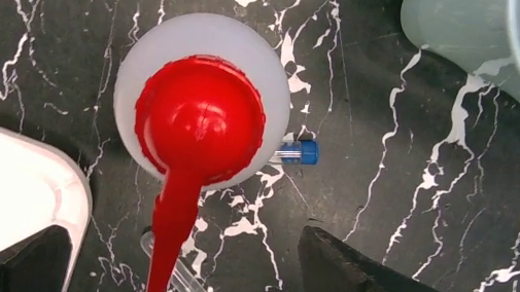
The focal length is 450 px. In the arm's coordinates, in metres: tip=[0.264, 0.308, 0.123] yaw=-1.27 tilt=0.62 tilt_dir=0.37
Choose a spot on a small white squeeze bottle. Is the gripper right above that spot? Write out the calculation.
Small white squeeze bottle: at (199, 98)
Spot straight below the gripper: (181, 237)
Error right in the picture: about 0.009 m
Error up in the picture: about 0.049 m
Picture right, in the arm's axes = (cos(yaw), sin(yaw)) = (cos(-1.27), sin(-1.27)) = (0.296, -0.955)
Picture up, in the arm's axes = (-sin(yaw), cos(yaw)) = (0.955, 0.296)
Move = error right * picture right + error up * picture up = 0.009 * (0.296, -0.955) + 0.049 * (0.955, 0.296) = (0.049, 0.006) m
Goal = tip + move = (0.264, 0.308) + (0.049, 0.006) = (0.313, 0.314) m
Distance to move = sqrt(0.049^2 + 0.006^2) = 0.049 m
Lined up (within 0.02 m)? 0.049 >= 0.02, so no
